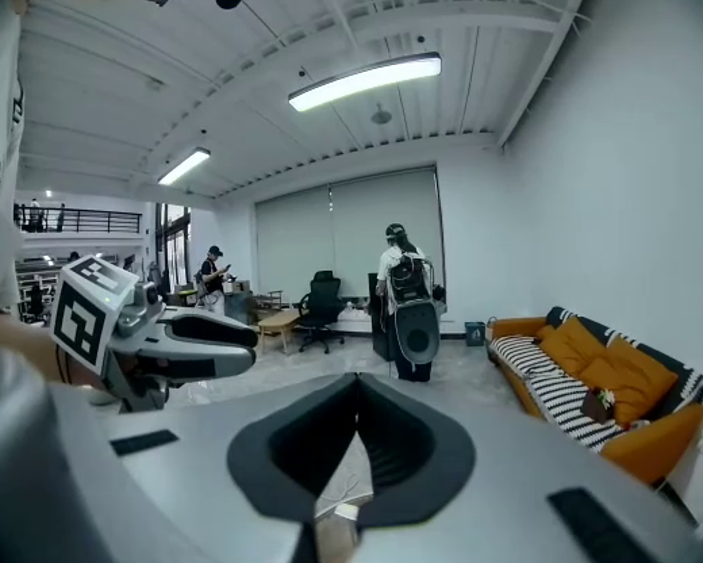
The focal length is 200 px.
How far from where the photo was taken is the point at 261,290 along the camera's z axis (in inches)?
166.25

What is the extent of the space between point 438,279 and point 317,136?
9.135 ft

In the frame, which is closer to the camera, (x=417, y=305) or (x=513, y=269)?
(x=417, y=305)

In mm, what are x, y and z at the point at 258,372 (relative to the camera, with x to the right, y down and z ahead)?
(-1167, 1152, 2348)

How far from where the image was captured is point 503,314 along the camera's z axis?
8.332 ft

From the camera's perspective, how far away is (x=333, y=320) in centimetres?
313.6

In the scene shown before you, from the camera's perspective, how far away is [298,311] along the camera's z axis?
3.50m

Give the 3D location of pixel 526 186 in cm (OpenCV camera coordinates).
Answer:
(222.9, -120.5, 195.7)

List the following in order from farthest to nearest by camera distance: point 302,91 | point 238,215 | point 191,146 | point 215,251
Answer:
point 238,215 → point 215,251 → point 191,146 → point 302,91

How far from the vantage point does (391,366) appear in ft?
7.75

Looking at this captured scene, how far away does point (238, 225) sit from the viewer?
4119 mm

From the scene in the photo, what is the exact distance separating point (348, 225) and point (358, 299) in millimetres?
1295

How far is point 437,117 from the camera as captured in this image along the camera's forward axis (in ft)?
6.74

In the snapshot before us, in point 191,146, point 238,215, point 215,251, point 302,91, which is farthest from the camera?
point 238,215

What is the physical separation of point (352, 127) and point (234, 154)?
1.84 meters

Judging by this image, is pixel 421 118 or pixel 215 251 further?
pixel 215 251

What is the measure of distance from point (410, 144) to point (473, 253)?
6.281 ft

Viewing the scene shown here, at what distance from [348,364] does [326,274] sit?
5.091ft

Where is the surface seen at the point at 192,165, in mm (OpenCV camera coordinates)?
(-2106, -1503, 2081)

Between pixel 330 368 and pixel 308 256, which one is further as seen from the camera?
pixel 308 256

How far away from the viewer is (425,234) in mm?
3028

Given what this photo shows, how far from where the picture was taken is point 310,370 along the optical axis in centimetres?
240.5

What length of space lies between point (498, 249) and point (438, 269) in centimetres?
93.1
